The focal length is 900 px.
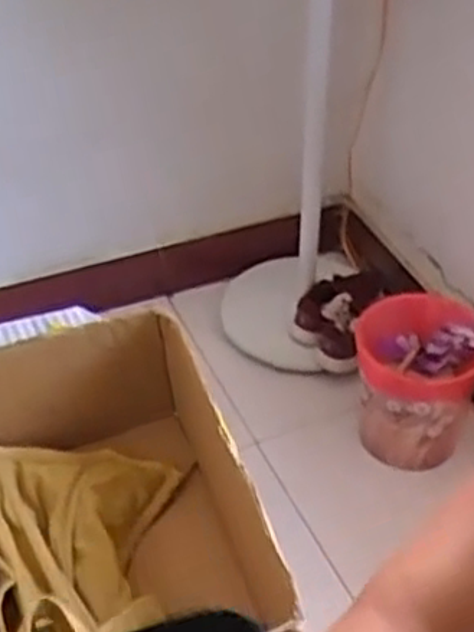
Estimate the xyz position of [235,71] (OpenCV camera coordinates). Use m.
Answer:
(-0.002, -0.442, 1.639)

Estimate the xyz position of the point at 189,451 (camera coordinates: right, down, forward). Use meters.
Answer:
(-0.054, 0.156, 1.043)

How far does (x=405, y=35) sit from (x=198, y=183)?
0.510 metres

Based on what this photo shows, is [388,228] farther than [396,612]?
Yes

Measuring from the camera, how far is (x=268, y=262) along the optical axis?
194.1cm

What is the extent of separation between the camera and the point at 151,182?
1.784 m

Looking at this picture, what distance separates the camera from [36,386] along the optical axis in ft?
3.177

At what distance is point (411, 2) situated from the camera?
1.511 meters

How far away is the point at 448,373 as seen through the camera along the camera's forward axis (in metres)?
1.528

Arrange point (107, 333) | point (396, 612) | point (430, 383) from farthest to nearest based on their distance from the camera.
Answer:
point (430, 383) > point (107, 333) > point (396, 612)

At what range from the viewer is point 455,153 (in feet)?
5.321

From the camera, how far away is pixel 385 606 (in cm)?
35.9

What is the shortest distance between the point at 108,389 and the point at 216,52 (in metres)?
0.812

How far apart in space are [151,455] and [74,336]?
166 millimetres

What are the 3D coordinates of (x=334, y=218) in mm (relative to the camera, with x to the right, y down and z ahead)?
(232, -231, 2123)

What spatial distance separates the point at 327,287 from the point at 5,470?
0.927 metres

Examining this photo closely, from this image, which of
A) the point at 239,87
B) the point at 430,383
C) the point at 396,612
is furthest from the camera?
the point at 239,87

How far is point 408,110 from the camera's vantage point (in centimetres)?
163.7

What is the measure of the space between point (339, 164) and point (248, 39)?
0.405 meters

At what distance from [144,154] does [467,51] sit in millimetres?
617

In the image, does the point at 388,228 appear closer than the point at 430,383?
No

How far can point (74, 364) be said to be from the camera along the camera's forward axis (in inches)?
38.32

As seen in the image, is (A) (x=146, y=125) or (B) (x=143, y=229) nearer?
(A) (x=146, y=125)
